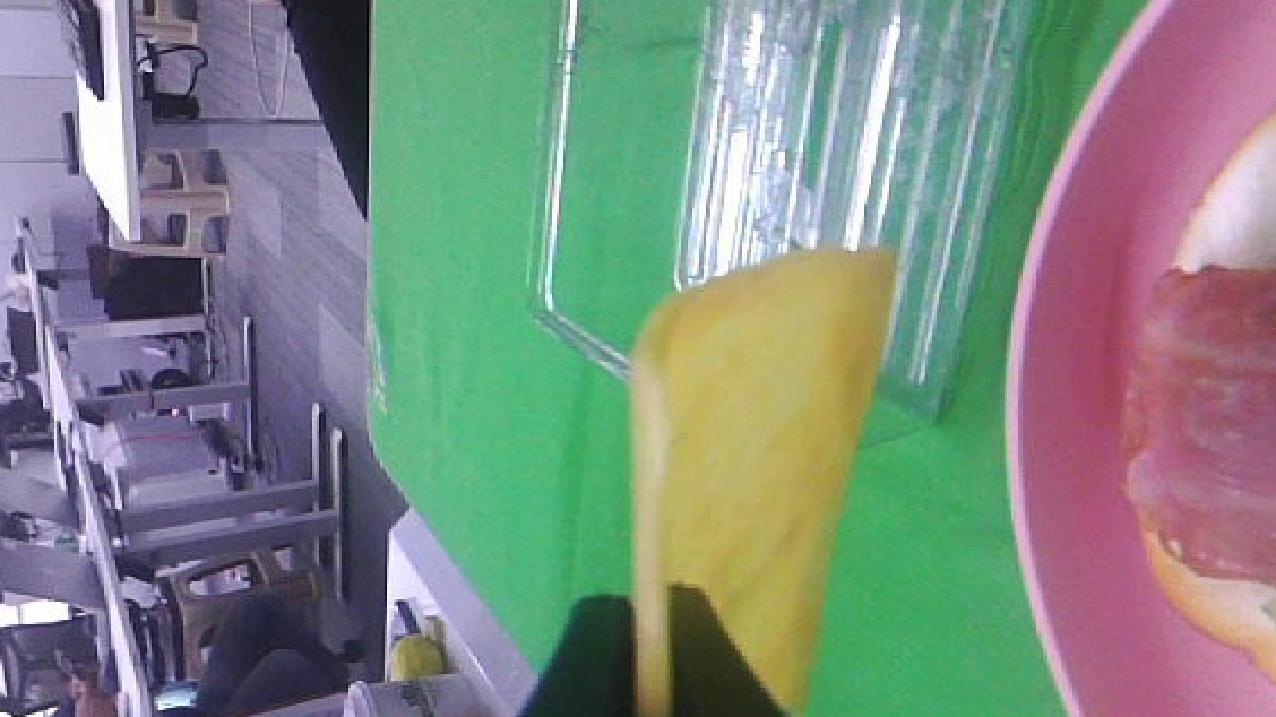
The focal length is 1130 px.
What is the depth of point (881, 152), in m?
0.282
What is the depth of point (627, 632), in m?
0.106
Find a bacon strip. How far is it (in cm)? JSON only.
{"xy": [1236, 381], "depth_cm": 17.3}
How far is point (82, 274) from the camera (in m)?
4.576
